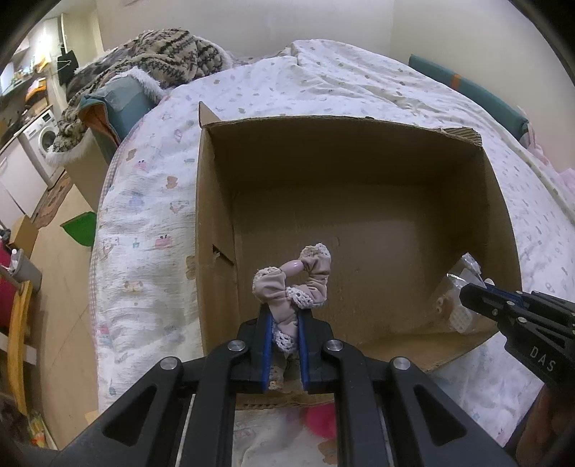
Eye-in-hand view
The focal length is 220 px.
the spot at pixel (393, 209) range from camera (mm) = 232
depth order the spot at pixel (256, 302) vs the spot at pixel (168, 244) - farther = spot at pixel (168, 244)
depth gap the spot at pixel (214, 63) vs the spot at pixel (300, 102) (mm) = 107
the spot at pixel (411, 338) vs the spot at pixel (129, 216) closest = spot at pixel (411, 338)
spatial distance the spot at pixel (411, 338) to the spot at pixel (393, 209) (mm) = 144
